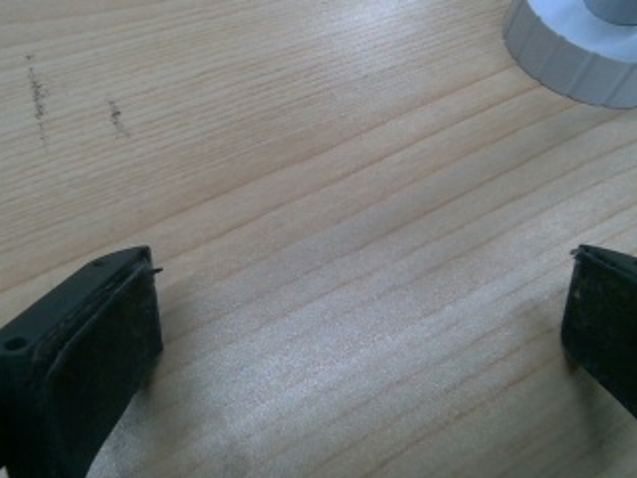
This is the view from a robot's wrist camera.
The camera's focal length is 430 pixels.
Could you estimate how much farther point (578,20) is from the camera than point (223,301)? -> 2.4 cm
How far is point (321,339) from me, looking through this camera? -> 9.6 cm
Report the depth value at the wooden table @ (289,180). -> 11.5 cm
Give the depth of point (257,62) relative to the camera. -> 13.5 cm
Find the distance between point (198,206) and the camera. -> 11.2 cm
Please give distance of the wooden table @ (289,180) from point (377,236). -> 2.8 cm
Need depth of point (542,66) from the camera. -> 12.8 cm
